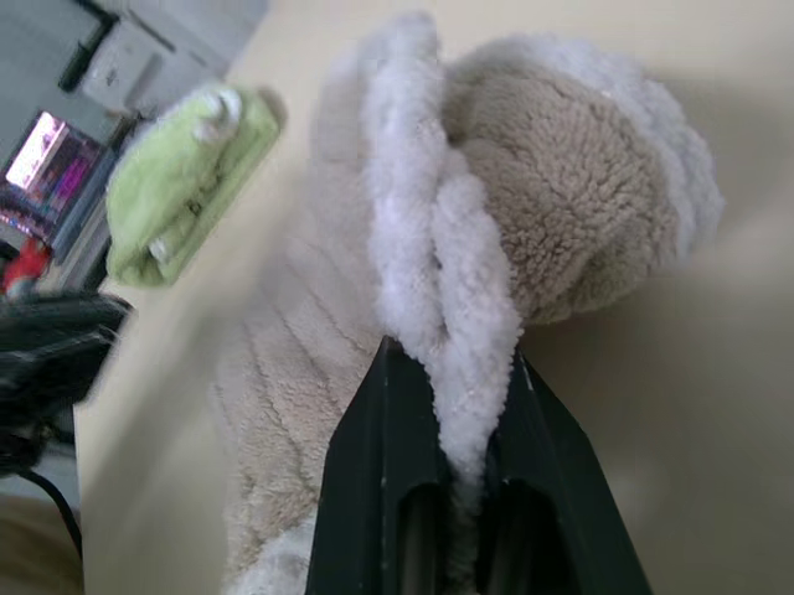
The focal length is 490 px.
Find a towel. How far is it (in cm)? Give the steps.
Pixel: (180, 176)
Edges: (109, 275), (240, 90)
Apparent size = sqrt((240 - 109)**2 + (275 - 90)**2) = 227 px
Actual size ~ 17.2 cm
Distance = focal length * actual size / apparent size = 490 * 17.2 / 227 = 37.1 cm
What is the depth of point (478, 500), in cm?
6.1
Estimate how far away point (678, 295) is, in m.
0.089
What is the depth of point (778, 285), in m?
0.083
